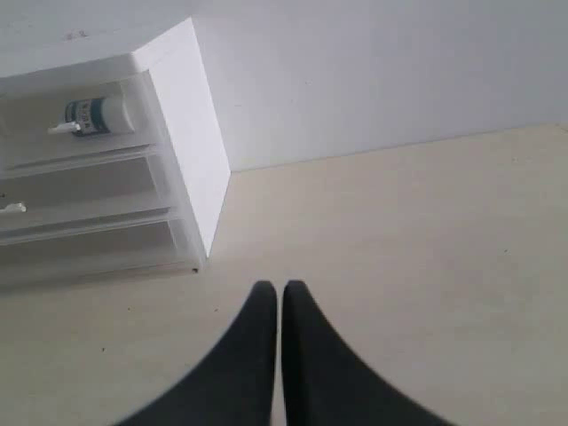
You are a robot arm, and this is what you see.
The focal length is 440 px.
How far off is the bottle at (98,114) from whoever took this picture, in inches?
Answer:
About 16.5 in from the camera.
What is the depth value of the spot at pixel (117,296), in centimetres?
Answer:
It's 48.3 cm away.
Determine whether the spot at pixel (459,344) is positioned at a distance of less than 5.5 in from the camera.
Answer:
No.
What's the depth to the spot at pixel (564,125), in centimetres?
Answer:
I'd estimate 67.3 cm.
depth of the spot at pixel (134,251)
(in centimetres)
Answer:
It's roughly 50.4 cm from the lens.
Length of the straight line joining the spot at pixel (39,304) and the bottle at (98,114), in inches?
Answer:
9.2 in or so.
